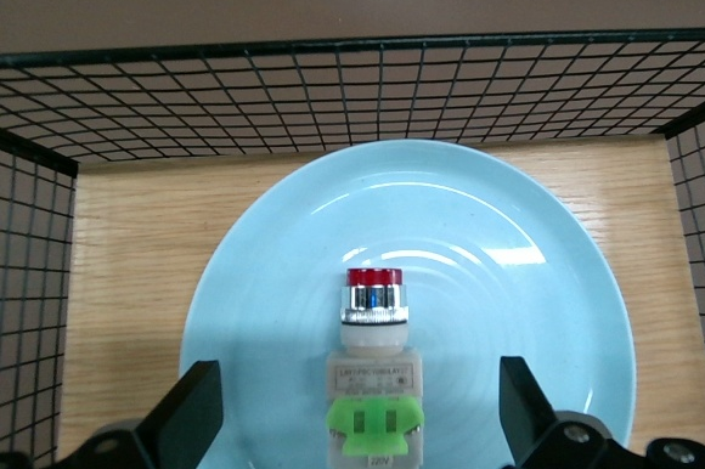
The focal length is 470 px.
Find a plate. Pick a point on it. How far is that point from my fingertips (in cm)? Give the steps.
Where the fingertips would meet: pixel (363, 369), depth ≈ 16.4 cm
Plate: pixel (506, 273), depth ≈ 21.2 cm
Ahead = object depth − fingertip depth = 21.2 − 16.4 = 4.8 cm
Right of the fingertips ≈ 6.1 cm
Down from the fingertips ≈ -2.5 cm
Straight-line distance = √(ahead² + right² + down²) = √(4.8² + 6.1² + (-2.5)²) = 8.2 cm
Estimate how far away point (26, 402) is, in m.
0.34
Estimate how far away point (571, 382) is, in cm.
20.2
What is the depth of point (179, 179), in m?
0.22
